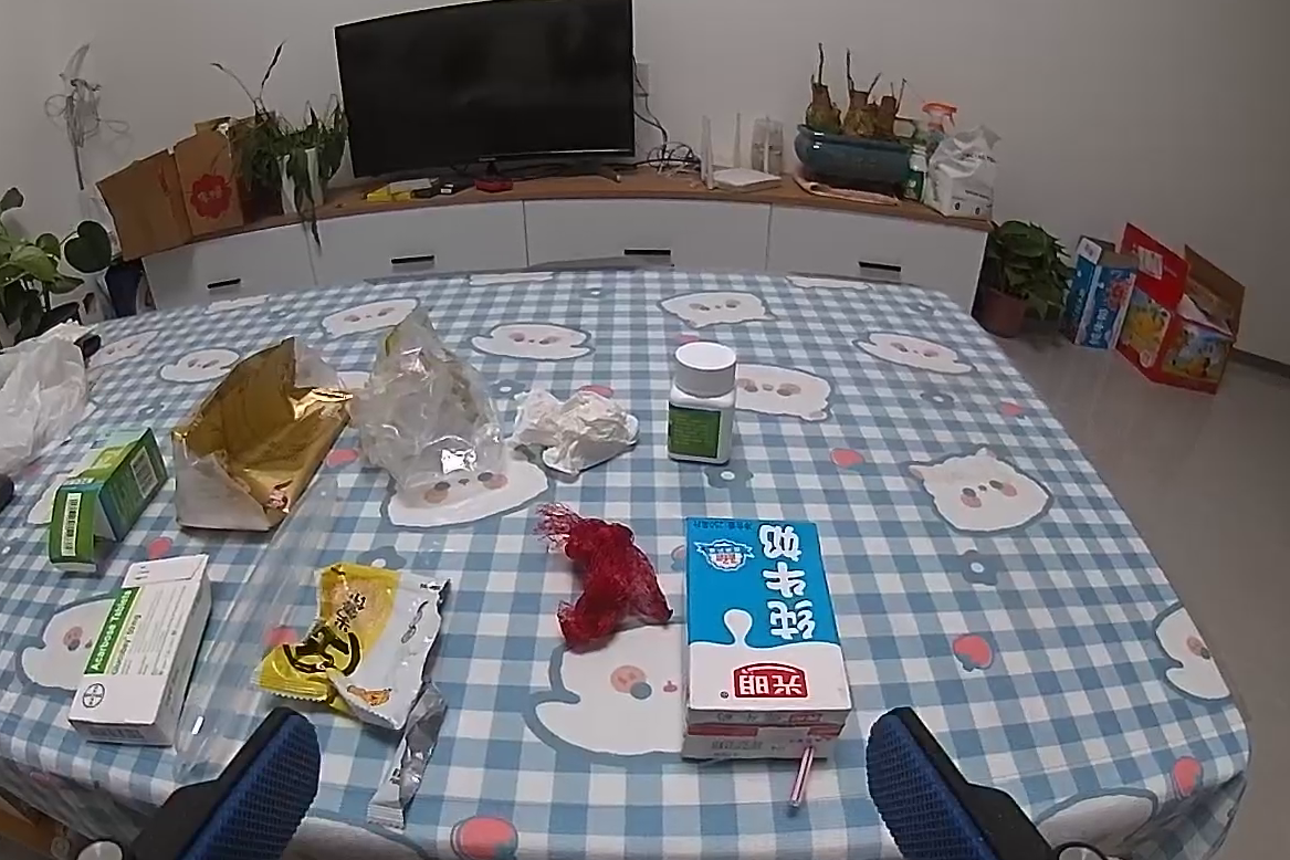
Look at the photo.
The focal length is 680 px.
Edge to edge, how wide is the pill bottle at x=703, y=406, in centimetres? I'd say 4 centimetres.
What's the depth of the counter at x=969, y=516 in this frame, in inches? About 15 inches.
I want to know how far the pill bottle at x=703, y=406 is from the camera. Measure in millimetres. It's 402 millimetres away.
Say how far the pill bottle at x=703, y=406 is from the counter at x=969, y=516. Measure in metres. roughly 0.18 metres
